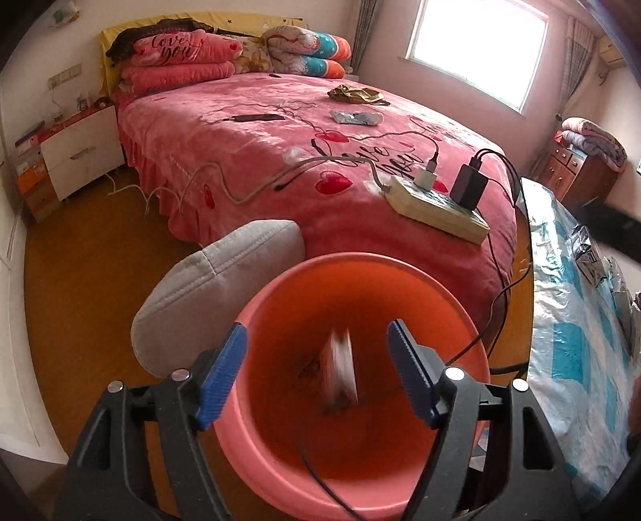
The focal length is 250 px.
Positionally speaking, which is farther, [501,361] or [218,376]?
[501,361]

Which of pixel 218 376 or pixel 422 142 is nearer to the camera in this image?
pixel 218 376

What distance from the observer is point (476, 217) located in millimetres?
319

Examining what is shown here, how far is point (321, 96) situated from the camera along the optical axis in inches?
33.64

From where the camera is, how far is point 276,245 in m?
0.288

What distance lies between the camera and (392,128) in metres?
0.678

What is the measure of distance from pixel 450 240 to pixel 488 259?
0.071 m

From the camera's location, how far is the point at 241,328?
10.8 cm

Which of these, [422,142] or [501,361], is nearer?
[422,142]

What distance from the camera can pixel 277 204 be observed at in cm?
36.2

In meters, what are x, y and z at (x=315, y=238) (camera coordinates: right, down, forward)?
(-0.001, -0.033, 0.340)

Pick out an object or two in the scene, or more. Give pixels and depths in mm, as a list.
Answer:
- pink bed [281, 132]: 481 mm

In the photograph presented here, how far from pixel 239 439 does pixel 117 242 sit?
100.8 cm

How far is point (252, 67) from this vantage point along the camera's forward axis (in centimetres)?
124.6

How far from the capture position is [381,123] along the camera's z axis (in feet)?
2.269

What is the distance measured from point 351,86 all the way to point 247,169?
2.728 ft

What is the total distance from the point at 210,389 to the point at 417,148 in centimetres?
68.7

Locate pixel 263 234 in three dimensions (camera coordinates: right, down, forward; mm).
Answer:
(-61, -32, 277)
